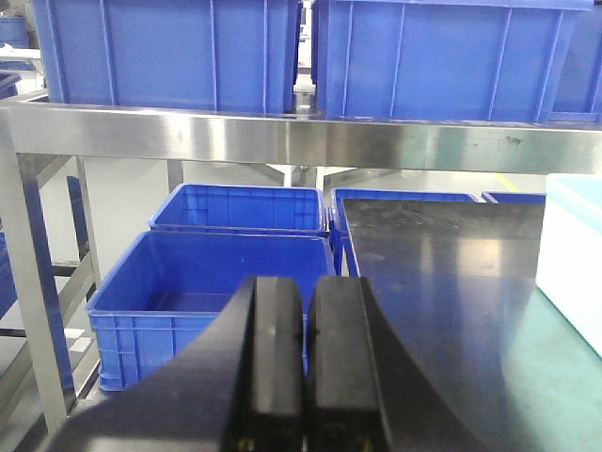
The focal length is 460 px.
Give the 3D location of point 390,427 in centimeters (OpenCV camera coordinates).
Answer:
(1.4, 3.2, 6.7)

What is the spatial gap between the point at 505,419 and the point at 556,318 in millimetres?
133

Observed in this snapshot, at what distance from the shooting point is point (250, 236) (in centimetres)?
109.9

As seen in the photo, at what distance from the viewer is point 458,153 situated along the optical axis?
1.952ft

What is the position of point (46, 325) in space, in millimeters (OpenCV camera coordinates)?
(-366, 180, 704)

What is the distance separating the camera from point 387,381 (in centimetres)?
7.9

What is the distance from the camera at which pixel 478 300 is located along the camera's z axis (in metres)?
0.405

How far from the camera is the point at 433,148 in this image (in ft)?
1.949

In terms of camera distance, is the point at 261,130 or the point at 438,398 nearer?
the point at 438,398

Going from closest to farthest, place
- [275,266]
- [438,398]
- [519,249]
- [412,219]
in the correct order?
[438,398], [519,249], [412,219], [275,266]

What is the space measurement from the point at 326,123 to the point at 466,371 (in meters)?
0.348

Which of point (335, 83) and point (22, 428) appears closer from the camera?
point (335, 83)

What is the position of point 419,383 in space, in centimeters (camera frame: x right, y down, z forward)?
(2.2, 3.0, 7.8)

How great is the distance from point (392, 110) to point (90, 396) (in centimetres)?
68.9

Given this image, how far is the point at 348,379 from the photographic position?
0.263ft

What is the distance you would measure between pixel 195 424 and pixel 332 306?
4.5 cm

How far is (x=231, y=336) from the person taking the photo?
0.089 metres

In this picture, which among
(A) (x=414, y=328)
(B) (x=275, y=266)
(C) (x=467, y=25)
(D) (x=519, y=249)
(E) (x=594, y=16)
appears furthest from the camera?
(B) (x=275, y=266)

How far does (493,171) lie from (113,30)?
0.519 metres

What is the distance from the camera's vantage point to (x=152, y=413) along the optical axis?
63 millimetres

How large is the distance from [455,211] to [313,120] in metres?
0.213

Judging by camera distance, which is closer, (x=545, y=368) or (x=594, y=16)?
(x=545, y=368)

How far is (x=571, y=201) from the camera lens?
0.362 metres
